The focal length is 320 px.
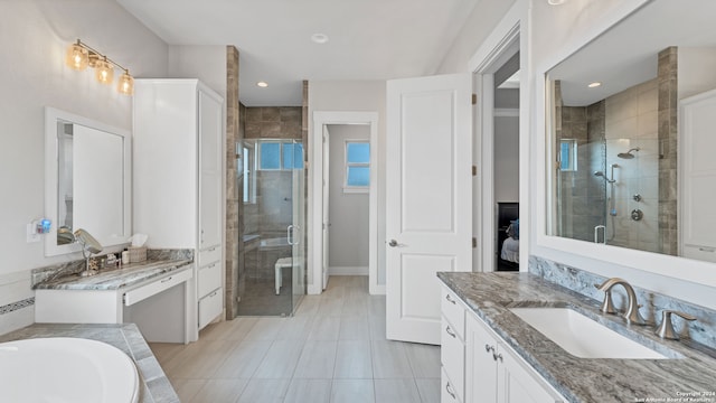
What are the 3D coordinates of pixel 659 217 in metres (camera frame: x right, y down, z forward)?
(0.94, 0.05, 1.00)

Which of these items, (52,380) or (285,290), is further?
(285,290)

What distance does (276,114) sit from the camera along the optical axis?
5.44 meters

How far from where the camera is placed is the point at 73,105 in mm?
2205

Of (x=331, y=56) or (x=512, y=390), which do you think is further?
(x=331, y=56)

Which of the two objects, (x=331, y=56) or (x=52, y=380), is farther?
(x=331, y=56)

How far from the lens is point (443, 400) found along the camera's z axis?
1.76 m

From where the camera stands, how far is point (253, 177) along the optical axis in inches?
145

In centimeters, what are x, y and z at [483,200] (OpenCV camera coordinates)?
(104, 0, 264)

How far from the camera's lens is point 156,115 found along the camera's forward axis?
2.80 metres

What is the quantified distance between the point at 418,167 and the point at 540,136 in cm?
119

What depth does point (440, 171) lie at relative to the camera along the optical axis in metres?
2.71

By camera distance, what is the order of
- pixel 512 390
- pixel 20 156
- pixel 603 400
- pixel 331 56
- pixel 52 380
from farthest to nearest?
pixel 331 56 > pixel 20 156 > pixel 52 380 > pixel 512 390 > pixel 603 400

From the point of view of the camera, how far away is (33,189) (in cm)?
191

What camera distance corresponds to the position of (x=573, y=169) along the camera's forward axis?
56.4 inches

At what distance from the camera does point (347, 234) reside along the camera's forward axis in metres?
5.48

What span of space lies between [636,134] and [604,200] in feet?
0.88

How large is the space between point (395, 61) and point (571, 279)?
3.07 m

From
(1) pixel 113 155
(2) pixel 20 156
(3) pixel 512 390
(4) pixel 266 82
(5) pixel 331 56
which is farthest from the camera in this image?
(4) pixel 266 82

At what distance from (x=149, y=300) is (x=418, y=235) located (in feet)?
7.75

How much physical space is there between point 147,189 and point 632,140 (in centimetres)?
326

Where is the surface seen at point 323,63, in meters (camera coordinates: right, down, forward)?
(-0.40, -1.62, 3.78)

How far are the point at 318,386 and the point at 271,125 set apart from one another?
433 centimetres
